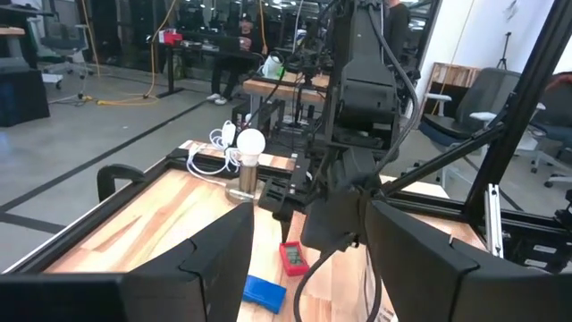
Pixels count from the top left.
Operator: Do the jaws appear to the left of the blue block at (264, 293)?
(A) No (B) Yes
Robot: (A) No
Operator: do the fingertips undershoot the blue block at (264, 293) when the gripper goes 3.5 inches forward?
(A) No (B) Yes
Robot: (B) Yes
Operator: Is the Euclidean distance from the gripper fingertips to the red clock at most 6 inches?
(A) Yes (B) No
Robot: (B) No
Operator: Approaching the blue block at (264, 293): gripper down or up in the image?
(A) up (B) down
Robot: (B) down
